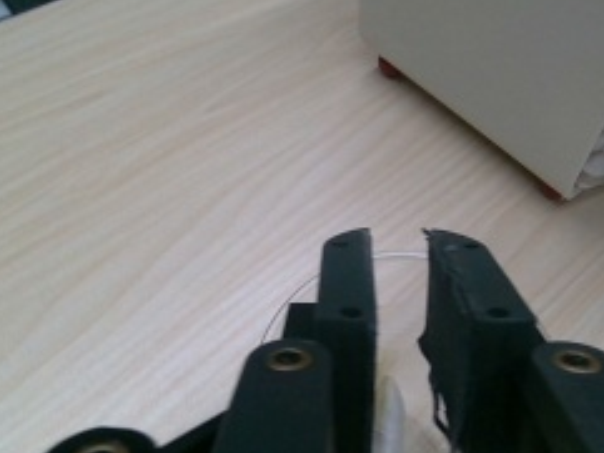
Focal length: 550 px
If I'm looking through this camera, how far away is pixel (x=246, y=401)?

0.063 m

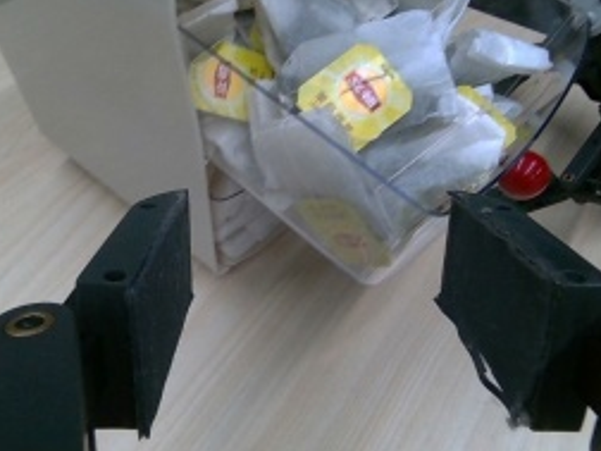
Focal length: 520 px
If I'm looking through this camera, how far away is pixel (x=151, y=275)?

0.078 m

